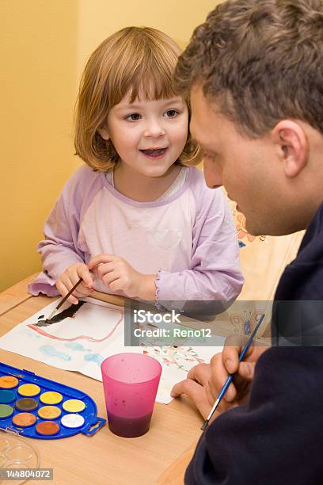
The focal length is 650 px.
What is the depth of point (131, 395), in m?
0.959
